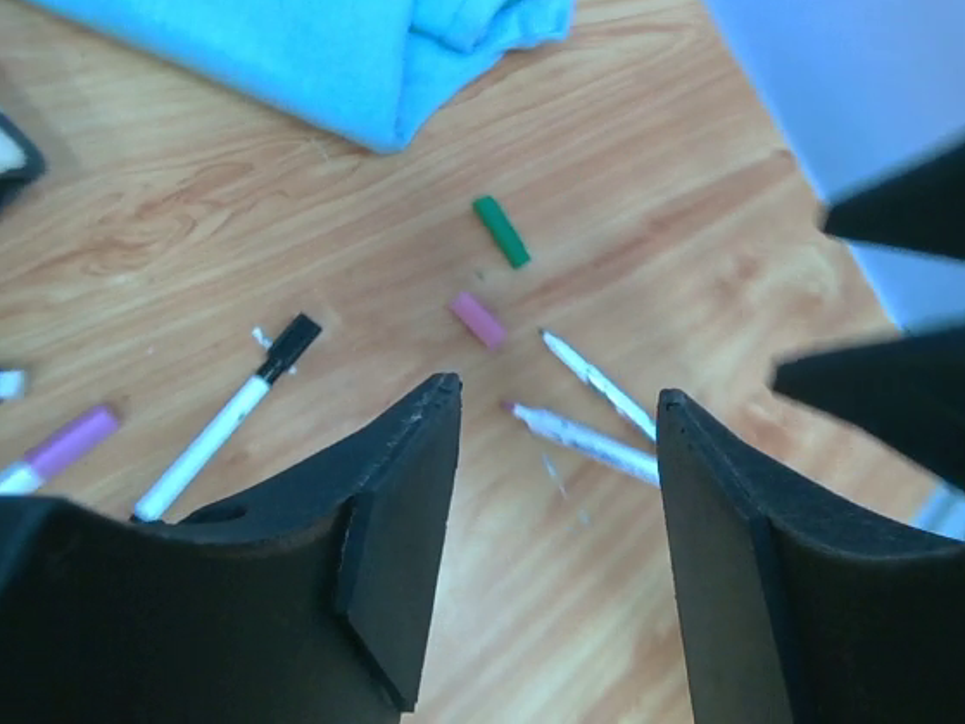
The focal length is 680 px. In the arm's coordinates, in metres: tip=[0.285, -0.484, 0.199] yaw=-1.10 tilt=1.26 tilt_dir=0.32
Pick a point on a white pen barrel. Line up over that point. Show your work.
White pen barrel: pixel (197, 455)
Where the gripper would land: (381, 478)
Gap right in the picture ≈ -0.076 m
Gap up in the picture ≈ 0.001 m
Picture right, in the arm's axes = (cos(yaw), sin(yaw)) = (cos(-1.10), sin(-1.10)) = (0.454, -0.891)
Picture up, in the arm's axes = (-sin(yaw), cos(yaw)) = (0.891, 0.454)
Move = gap right · picture right + gap up · picture up = -0.076 · (0.454, -0.891) + 0.001 · (0.891, 0.454) = (-0.034, 0.068) m
New position = tip + move = (0.285, -0.484) + (-0.034, 0.068) = (0.251, -0.416) m
Length of the move = √((-0.034)² + 0.068²) = 0.076 m
Lined up to begin with (within 0.02 m)? 0.076 ≥ 0.02, so no
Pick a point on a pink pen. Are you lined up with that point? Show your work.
Pink pen: pixel (97, 422)
Where the gripper would land: (381, 478)
Gap right in the picture ≈ -0.111 m
Gap up in the picture ≈ 0.011 m
Picture right, in the arm's axes = (cos(yaw), sin(yaw)) = (cos(-1.10), sin(-1.10)) = (0.454, -0.891)
Picture up, in the arm's axes = (-sin(yaw), cos(yaw)) = (0.891, 0.454)
Move = gap right · picture right + gap up · picture up = -0.111 · (0.454, -0.891) + 0.011 · (0.891, 0.454) = (-0.041, 0.104) m
New position = tip + move = (0.285, -0.484) + (-0.041, 0.104) = (0.244, -0.380) m
Length of the move = √((-0.041)² + 0.104²) = 0.112 m
Lined up (within 0.02 m)? 0.112 ≥ 0.02, so no
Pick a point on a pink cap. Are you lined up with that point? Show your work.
Pink cap: pixel (466, 308)
Where the gripper would land: (381, 478)
Gap right in the picture ≈ 0.031 m
Gap up in the picture ≈ 0.085 m
Picture right, in the arm's axes = (cos(yaw), sin(yaw)) = (cos(-1.10), sin(-1.10)) = (0.454, -0.891)
Picture up, in the arm's axes = (-sin(yaw), cos(yaw)) = (0.891, 0.454)
Move = gap right · picture right + gap up · picture up = 0.031 · (0.454, -0.891) + 0.085 · (0.891, 0.454) = (0.090, 0.011) m
New position = tip + move = (0.285, -0.484) + (0.090, 0.011) = (0.375, -0.473) m
Length of the move = √(0.090² + 0.011²) = 0.091 m
Lined up (within 0.02 m)? 0.091 ≥ 0.02, so no
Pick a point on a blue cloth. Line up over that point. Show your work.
Blue cloth: pixel (351, 11)
Where the gripper would land: (381, 478)
Gap right in the picture ≈ -0.048 m
Gap up in the picture ≈ 0.214 m
Picture right, in the arm's axes = (cos(yaw), sin(yaw)) = (cos(-1.10), sin(-1.10)) = (0.454, -0.891)
Picture up, in the arm's axes = (-sin(yaw), cos(yaw)) = (0.891, 0.454)
Move = gap right · picture right + gap up · picture up = -0.048 · (0.454, -0.891) + 0.214 · (0.891, 0.454) = (0.169, 0.140) m
New position = tip + move = (0.285, -0.484) + (0.169, 0.140) = (0.454, -0.344) m
Length of the move = √(0.169² + 0.140²) = 0.219 m
Lined up to begin with (within 0.02 m)? 0.219 ≥ 0.02, so no
